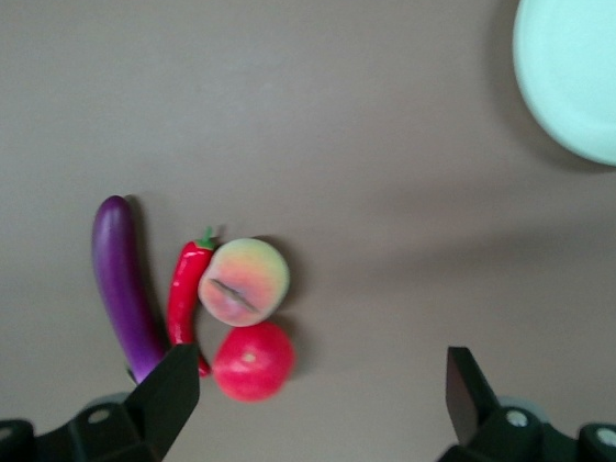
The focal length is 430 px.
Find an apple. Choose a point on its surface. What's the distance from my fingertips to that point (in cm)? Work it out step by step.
Where the fingertips would meet: pixel (326, 354), depth ≈ 16.4 cm
Apple: pixel (254, 361), depth ≈ 39.4 cm
Forward = object depth − fingertip depth = 39.4 − 16.4 = 23.0 cm
Right of the fingertips ≈ -8.2 cm
Down from the fingertips ≈ 9.0 cm
Distance = √(forward² + right² + down²) = √(23.0² + (-8.2)² + 9.0²) = 26.0 cm
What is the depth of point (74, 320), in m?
0.475
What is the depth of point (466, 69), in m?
0.399
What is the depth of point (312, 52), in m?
0.406
